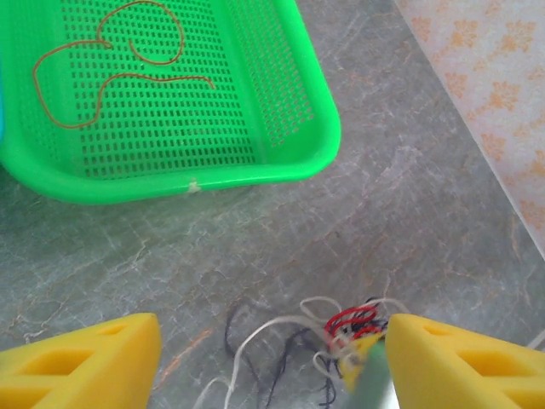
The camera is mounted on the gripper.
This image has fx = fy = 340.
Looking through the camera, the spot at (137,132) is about 33 cm away.
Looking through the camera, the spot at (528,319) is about 46 cm away.
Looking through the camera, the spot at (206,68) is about 39 cm away.
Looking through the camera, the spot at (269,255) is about 34 cm away.
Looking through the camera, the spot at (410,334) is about 8 cm away.
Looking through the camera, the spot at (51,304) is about 26 cm away.
